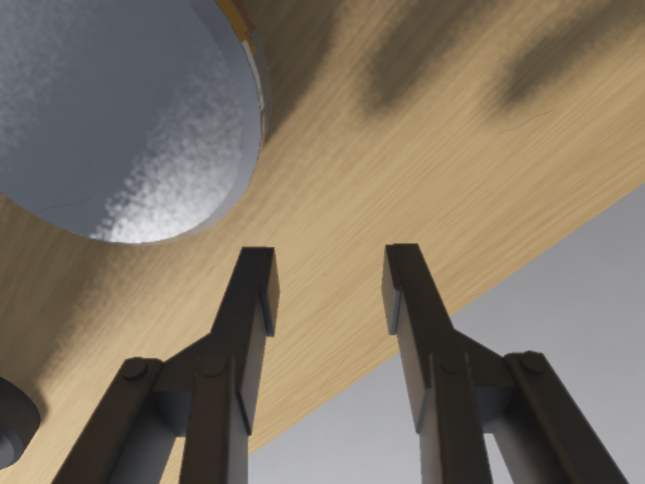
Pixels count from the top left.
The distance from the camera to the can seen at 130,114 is 9.8 cm.
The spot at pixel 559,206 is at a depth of 15.3 cm.
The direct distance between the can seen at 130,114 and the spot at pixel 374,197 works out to 8.7 cm.
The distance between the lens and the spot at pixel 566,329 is 50.5 cm.
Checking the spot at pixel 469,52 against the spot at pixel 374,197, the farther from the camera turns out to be the spot at pixel 374,197.
